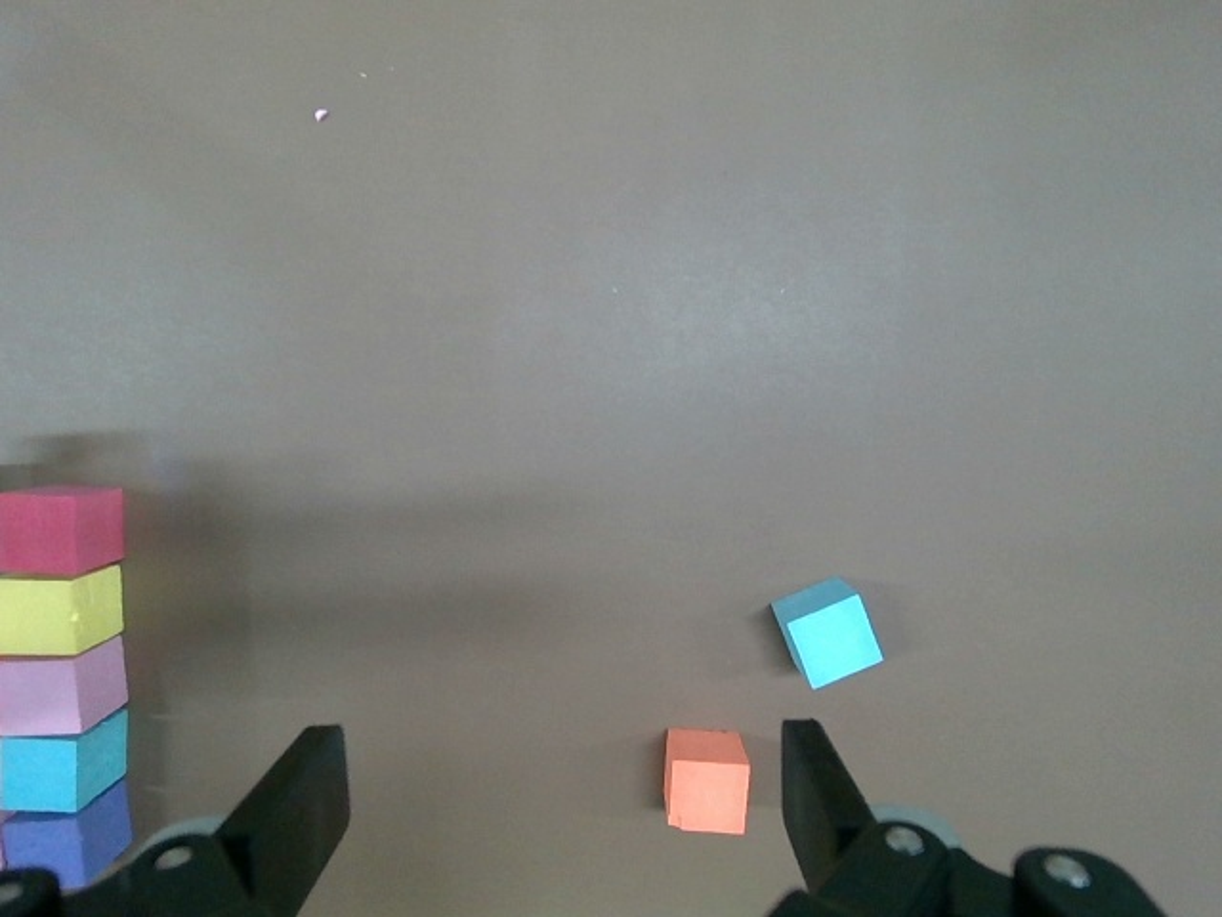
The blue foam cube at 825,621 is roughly 6.6 centimetres across.
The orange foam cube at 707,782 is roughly 6.6 centimetres across.
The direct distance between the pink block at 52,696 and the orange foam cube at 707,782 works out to 51.6 centimetres.
